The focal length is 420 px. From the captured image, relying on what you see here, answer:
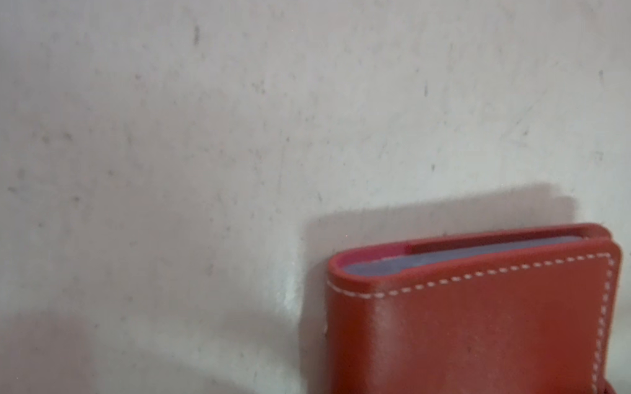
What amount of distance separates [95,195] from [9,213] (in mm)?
13

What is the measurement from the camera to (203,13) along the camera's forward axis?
2.96 inches

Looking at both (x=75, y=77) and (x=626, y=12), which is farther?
(x=626, y=12)

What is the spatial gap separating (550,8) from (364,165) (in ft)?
0.20

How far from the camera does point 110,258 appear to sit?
0.251 feet

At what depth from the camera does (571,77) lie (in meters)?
0.11

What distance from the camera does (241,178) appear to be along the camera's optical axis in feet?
0.27

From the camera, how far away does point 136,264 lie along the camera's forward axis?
0.256ft

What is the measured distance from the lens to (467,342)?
0.09 metres

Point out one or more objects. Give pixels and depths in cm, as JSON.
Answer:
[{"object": "cover", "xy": [472, 368], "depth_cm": 9.1}]

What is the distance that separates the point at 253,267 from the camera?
86 millimetres

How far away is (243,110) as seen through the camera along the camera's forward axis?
0.262 ft

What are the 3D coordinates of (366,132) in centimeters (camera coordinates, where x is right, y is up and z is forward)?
(1.1, 1.3, 8.9)

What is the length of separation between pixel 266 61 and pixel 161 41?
1.8cm

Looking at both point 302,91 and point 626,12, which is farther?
point 626,12

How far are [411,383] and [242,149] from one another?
0.06m

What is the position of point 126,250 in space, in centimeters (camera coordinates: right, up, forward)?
(-3.4, -0.9, 7.7)
